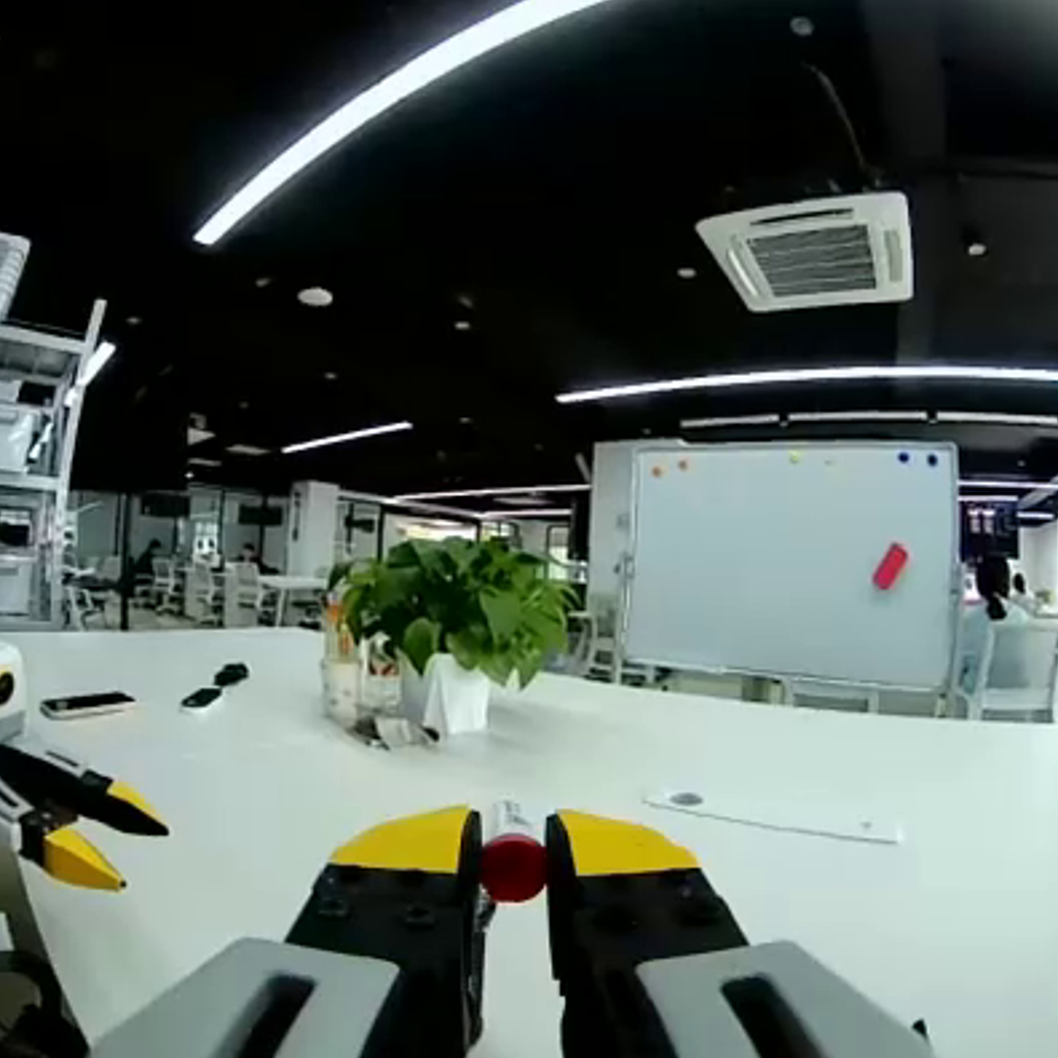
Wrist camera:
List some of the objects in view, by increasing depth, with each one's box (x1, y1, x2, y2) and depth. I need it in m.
smartphone: [40, 691, 134, 721], 0.651 m
green potted plant: [329, 538, 573, 734], 0.769 m
whiteboard: [621, 442, 959, 688], 1.200 m
ceiling air conditioner: [696, 193, 913, 313], 1.850 m

